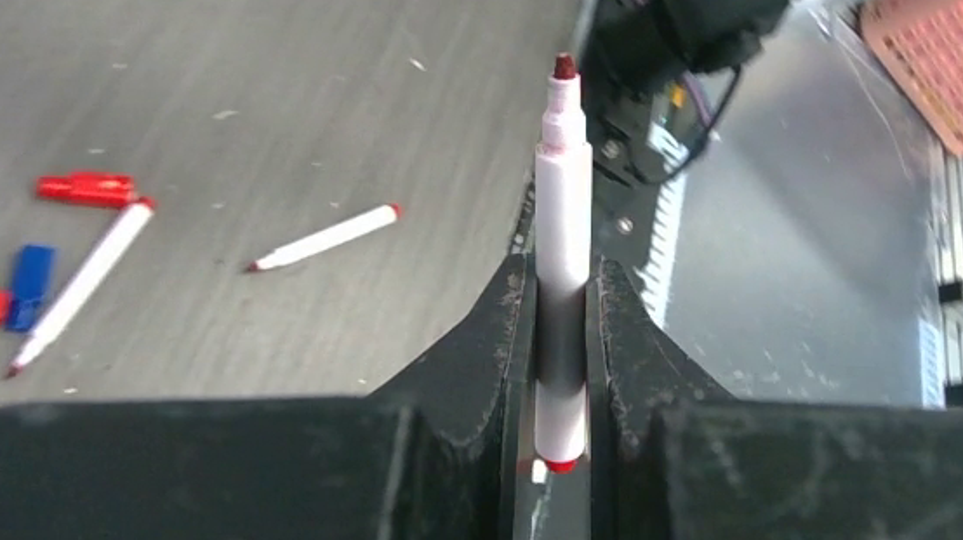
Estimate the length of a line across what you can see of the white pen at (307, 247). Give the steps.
Real size ≈ 8.4 cm
Opposite edges: (251, 270), (401, 209)
Apparent size = √((401 − 251)² + (270 − 209)²) = 162 px
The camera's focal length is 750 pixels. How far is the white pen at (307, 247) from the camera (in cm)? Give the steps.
Depth = focal length × real size ÷ apparent size = 750 × 8.4 ÷ 162 = 38.9 cm
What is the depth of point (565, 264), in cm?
12.2
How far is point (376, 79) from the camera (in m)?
0.439
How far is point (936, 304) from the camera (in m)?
0.785
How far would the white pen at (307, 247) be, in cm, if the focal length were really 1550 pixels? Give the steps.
Depth = focal length × real size ÷ apparent size = 1550 × 8.4 ÷ 162 = 80.4 cm
